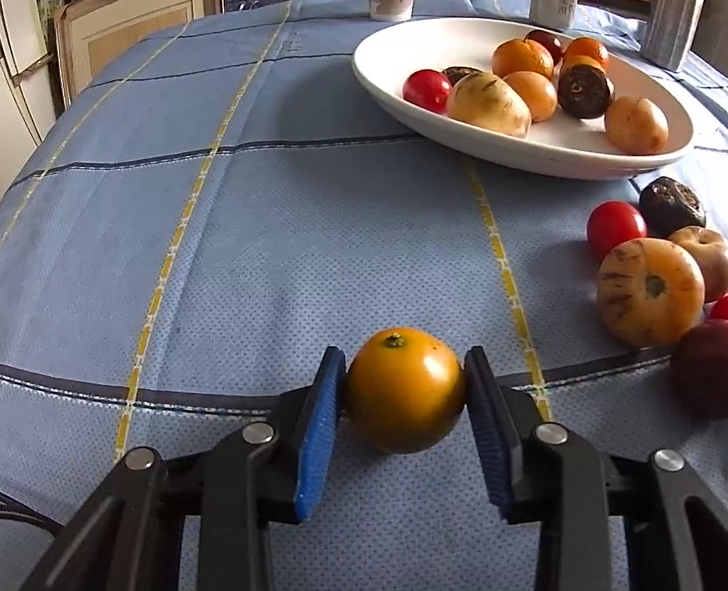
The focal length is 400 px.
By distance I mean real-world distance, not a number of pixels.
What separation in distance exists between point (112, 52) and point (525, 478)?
4.809ft

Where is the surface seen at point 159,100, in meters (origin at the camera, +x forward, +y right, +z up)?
(0.293, -0.188, 0.167)

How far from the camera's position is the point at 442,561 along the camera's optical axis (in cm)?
10.0

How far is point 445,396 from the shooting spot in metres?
0.10

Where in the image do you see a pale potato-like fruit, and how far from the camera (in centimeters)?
(489, 113), 17.2 centimeters

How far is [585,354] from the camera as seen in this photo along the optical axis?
0.14 metres

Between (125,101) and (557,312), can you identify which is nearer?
(557,312)

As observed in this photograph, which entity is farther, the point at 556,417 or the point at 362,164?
the point at 362,164

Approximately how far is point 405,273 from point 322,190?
7.1 cm

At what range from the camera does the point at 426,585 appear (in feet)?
0.31

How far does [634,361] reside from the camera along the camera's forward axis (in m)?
0.14

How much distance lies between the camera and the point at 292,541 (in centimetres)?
10.7

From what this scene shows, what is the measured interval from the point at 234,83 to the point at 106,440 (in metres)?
0.30

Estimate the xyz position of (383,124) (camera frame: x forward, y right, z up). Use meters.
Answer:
(0.244, 0.011, 0.111)

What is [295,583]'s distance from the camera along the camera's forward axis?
3.88 inches

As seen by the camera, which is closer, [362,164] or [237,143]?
[362,164]

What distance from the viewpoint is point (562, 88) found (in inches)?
8.90

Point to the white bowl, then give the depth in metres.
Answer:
(539,151), 0.162 metres

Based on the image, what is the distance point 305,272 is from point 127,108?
0.893 feet

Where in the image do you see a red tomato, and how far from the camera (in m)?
[427,89], 0.209 m
